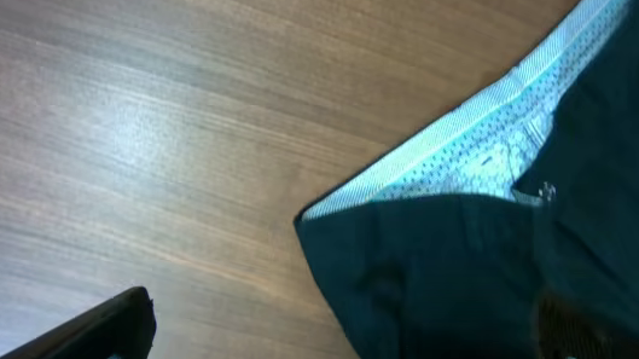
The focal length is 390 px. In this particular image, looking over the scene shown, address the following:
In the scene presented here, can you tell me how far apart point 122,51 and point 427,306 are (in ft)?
0.946

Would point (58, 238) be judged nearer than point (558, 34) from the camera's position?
Yes

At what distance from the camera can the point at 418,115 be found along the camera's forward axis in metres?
0.306

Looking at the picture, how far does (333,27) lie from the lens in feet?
0.982

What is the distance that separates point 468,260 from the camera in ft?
0.992

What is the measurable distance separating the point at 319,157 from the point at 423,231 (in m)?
0.098

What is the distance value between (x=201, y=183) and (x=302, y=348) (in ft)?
0.459

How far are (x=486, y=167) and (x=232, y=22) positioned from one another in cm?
22.4

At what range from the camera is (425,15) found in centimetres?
31.0

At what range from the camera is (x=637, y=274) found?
317mm

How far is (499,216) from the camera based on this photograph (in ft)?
0.998

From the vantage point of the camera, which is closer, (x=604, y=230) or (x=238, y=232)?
(x=238, y=232)

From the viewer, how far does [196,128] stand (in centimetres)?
28.4

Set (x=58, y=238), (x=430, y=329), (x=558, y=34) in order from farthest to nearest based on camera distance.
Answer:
(x=558, y=34) > (x=430, y=329) > (x=58, y=238)

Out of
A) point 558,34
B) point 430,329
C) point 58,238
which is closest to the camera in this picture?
point 58,238

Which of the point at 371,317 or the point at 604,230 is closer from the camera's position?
the point at 371,317

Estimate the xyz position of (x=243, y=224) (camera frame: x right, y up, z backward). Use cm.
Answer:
(-5.4, -3.2, -28.6)

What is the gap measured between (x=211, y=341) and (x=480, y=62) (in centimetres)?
29.8

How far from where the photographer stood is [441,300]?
29.8 cm

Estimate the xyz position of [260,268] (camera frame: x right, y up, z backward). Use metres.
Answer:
(-0.042, -0.064, -0.287)

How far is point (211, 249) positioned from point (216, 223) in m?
0.019

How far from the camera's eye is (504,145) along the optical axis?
307mm

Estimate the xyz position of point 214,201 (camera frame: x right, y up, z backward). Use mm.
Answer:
(-74, -15, -284)
